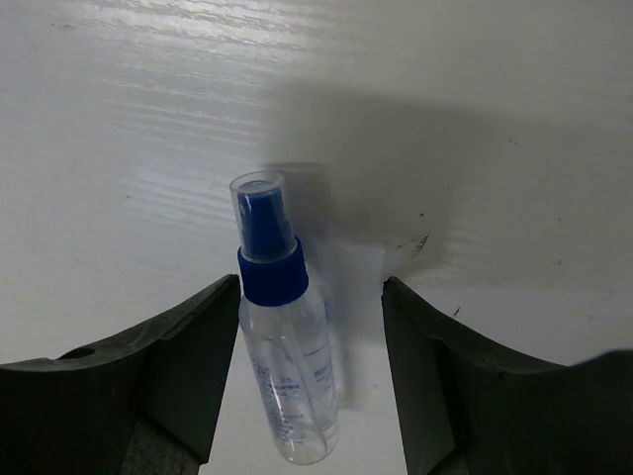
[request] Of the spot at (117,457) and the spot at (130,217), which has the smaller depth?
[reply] the spot at (117,457)
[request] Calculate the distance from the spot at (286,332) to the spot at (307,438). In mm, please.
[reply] 56mm
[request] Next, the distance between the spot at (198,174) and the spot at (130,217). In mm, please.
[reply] 37mm
